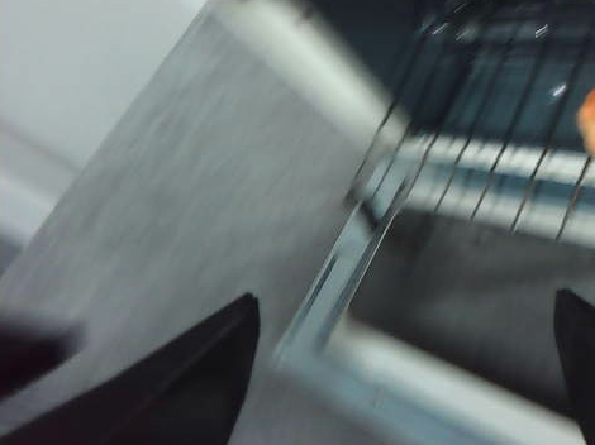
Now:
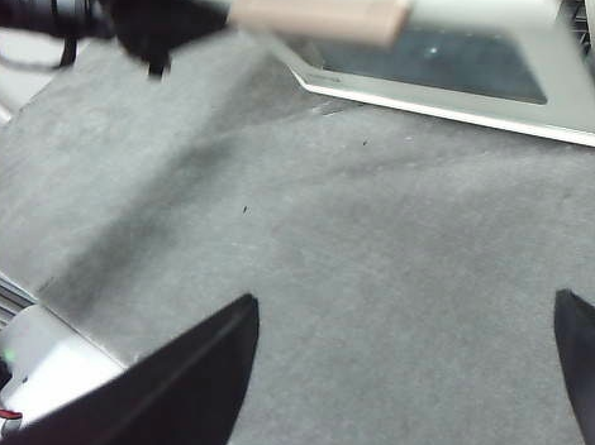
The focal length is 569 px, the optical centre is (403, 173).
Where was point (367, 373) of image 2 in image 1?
out of view
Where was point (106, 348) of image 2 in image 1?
out of view
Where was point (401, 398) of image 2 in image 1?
out of view
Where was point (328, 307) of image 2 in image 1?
out of view
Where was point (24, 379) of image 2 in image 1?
out of view
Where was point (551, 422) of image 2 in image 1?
out of view
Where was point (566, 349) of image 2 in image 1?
on the gripper
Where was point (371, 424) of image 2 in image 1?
out of view
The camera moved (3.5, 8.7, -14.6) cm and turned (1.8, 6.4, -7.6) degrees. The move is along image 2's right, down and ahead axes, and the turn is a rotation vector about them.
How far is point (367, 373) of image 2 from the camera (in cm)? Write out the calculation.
In image 1: out of view, so can't triangulate
Depth by eye ~ 38.1 cm
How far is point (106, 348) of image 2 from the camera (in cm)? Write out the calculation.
In image 1: out of view, so can't triangulate
Depth by eye ~ 47.5 cm
